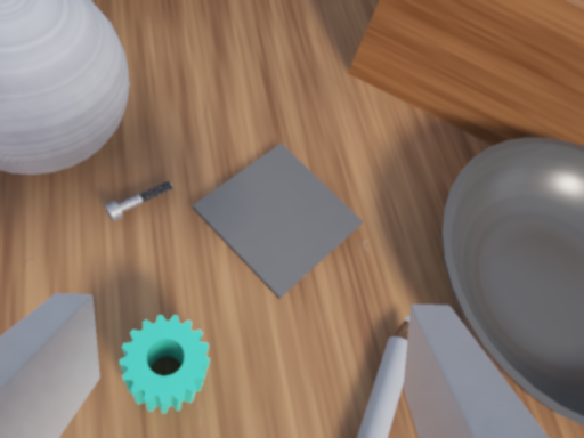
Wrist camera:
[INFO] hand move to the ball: 6.0 cm left, 5.4 cm up, 5.1 cm forward.
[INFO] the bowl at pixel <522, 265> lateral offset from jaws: 10.4 cm right.
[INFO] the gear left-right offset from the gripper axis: 3.4 cm left.
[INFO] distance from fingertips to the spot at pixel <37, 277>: 10.1 cm.
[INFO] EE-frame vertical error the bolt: 1.2 cm up.
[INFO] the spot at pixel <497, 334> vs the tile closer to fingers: The tile.
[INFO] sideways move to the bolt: 5.1 cm left.
